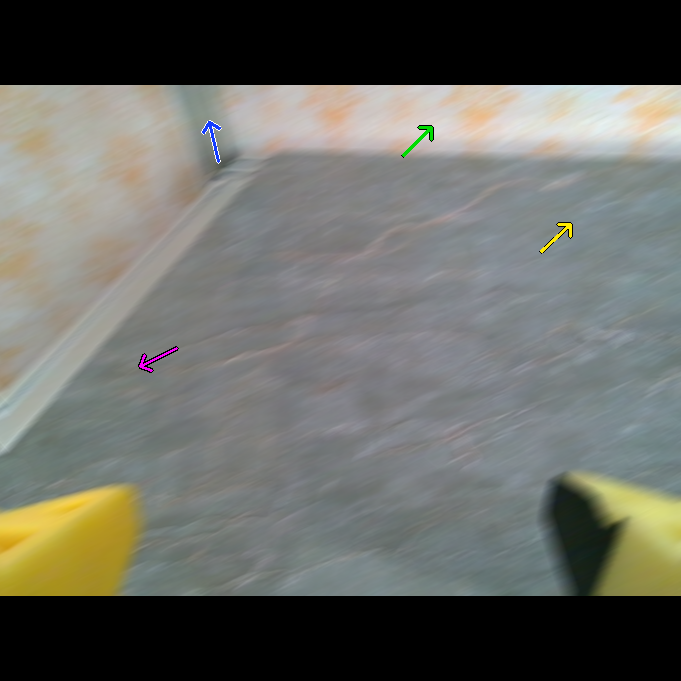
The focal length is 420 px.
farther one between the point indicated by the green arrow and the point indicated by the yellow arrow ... the point indicated by the green arrow
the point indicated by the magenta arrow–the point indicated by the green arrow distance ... 14 inches
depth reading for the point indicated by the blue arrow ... 18 inches
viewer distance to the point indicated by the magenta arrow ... 10 inches
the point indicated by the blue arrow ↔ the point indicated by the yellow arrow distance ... 15 inches
